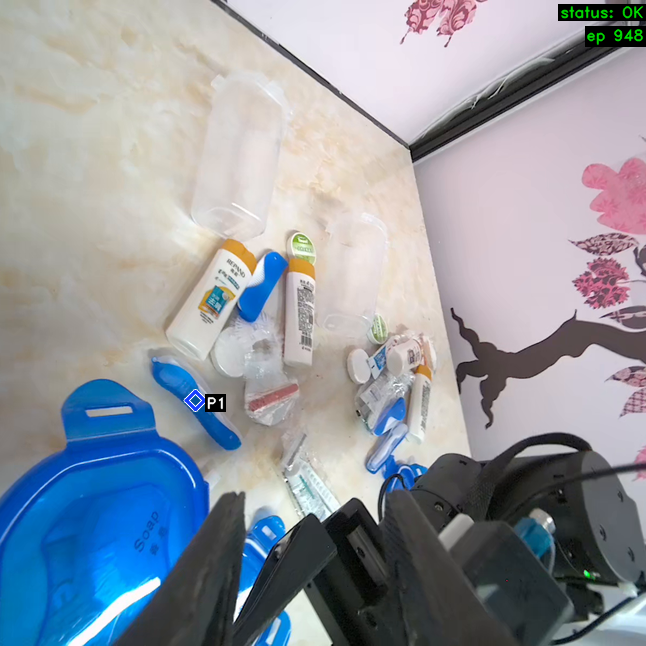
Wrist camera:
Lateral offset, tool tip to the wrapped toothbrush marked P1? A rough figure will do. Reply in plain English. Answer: 0.10 m left to line up with the wrapped toothbrush marked P1.
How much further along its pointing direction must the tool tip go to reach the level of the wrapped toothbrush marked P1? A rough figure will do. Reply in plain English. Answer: I'd say 0.18 m.
